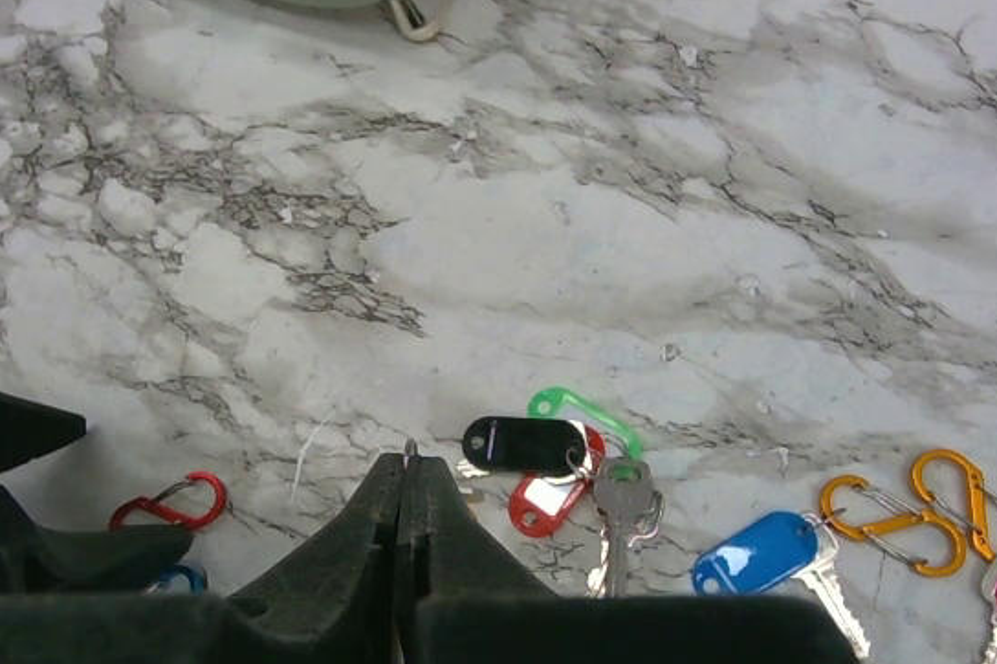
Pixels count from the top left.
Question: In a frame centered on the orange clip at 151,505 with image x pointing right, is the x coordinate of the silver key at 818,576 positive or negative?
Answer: positive

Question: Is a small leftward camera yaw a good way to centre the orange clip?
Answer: yes

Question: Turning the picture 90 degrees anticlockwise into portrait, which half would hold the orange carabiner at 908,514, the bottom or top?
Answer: top

